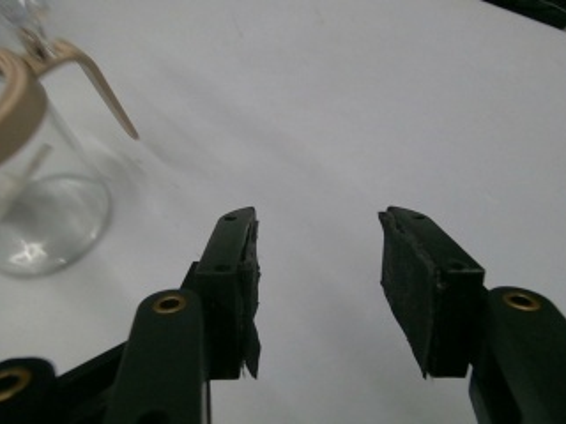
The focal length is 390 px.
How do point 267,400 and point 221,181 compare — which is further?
point 221,181

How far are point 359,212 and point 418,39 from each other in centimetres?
18.7

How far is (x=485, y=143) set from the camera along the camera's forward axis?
0.253m

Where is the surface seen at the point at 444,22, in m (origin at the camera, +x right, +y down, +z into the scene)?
(0.143, -0.167, 0.334)

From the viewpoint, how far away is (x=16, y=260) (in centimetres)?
20.3

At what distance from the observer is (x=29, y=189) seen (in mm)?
179

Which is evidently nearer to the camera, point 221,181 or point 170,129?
point 221,181

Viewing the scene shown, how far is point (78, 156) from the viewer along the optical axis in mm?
210

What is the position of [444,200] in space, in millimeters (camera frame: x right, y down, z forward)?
(97, -7, 229)

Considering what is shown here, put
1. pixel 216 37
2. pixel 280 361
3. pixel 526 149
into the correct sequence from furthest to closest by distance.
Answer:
pixel 216 37, pixel 526 149, pixel 280 361

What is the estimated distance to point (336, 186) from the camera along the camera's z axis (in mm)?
238

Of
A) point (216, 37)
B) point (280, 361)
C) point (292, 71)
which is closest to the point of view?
point (280, 361)

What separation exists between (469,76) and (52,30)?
0.371 m

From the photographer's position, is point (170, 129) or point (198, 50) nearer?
point (170, 129)

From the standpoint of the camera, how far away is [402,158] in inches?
9.80

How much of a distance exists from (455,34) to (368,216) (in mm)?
207

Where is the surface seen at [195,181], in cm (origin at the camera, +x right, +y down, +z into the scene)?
(-5.6, -2.0, 24.6)

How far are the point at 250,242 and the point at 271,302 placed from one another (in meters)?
0.117

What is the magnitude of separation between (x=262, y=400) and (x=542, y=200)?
196mm

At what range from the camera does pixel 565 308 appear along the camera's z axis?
0.190 metres

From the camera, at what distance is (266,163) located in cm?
25.1

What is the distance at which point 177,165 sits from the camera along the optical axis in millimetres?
254

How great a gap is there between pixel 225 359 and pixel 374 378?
0.124m
